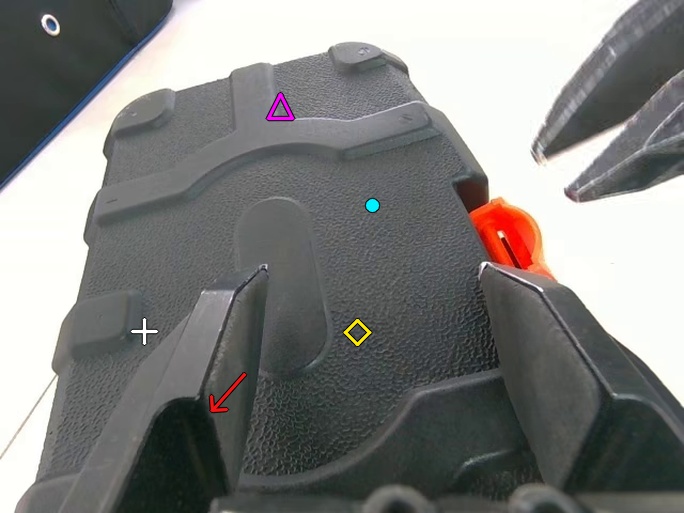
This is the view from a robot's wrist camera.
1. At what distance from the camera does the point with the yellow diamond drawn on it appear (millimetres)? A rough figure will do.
104
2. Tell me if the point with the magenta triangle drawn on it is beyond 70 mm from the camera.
yep
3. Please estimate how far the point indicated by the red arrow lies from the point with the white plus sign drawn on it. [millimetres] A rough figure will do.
65
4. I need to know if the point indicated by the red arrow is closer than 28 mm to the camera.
nope
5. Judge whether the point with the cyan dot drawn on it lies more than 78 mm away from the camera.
yep
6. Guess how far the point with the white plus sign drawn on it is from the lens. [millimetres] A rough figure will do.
116
